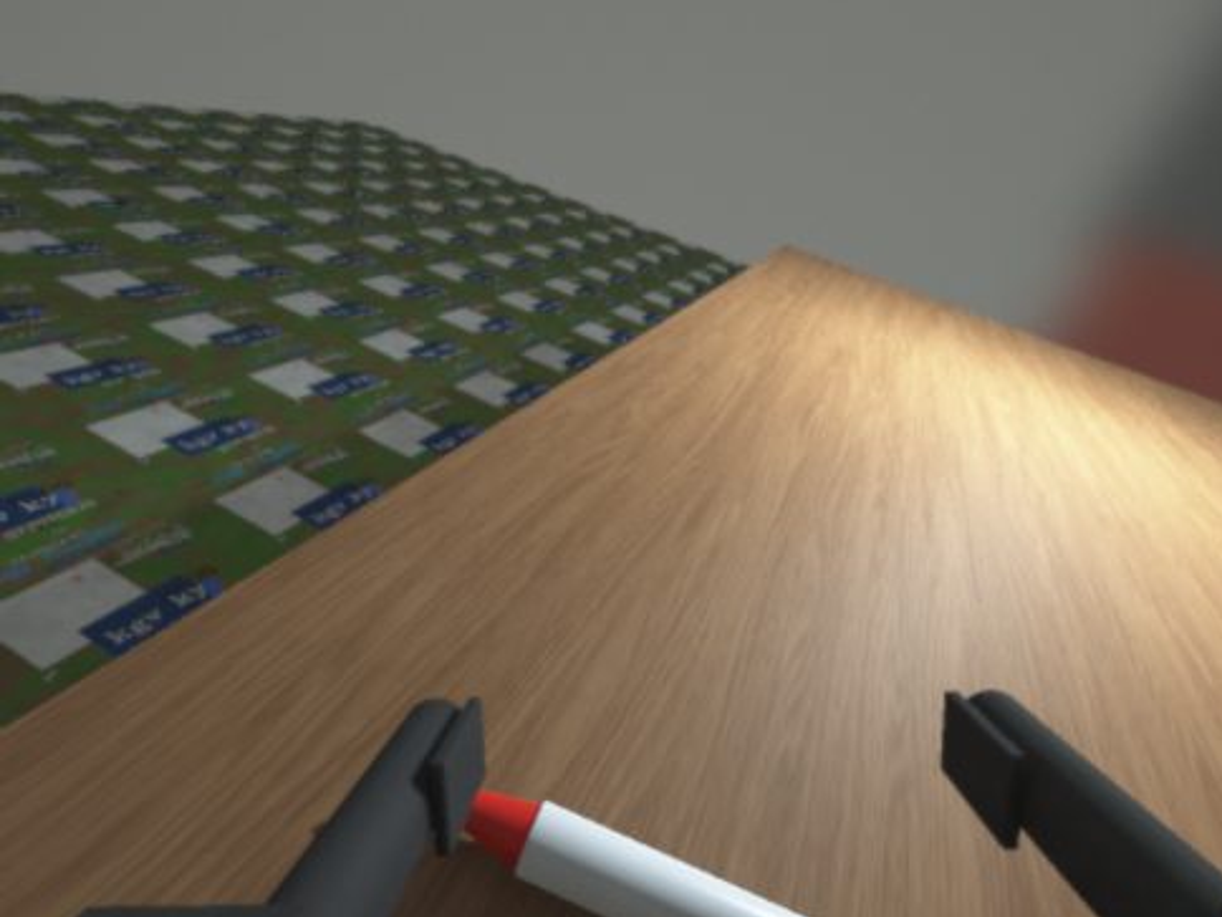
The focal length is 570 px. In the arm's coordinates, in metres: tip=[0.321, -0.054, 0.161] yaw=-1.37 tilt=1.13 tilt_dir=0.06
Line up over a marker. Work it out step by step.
Marker: pixel (650, 887)
Going straight down, the gripper lands at: (627, 877)
Error right in the picture ≈ 0.006 m
Error up in the picture ≈ -0.002 m
Picture right, in the arm's axes = (cos(yaw), sin(yaw)) = (cos(-1.37), sin(-1.37)) = (0.199, -0.980)
Picture up, in the arm's axes = (-sin(yaw), cos(yaw)) = (0.980, 0.199)
Move = error right × picture right + error up × picture up = 0.006 × (0.199, -0.980) + (-0.002) × (0.980, 0.199) = (-0.001, -0.006) m
Goal = tip + move = (0.321, -0.054) + (-0.001, -0.006) = (0.320, -0.060) m
Distance to move = √((-0.001)² + (-0.006)²) = 0.006 m
Lined up before moving (within 0.02 m)? 0.006 < 0.02, so yes
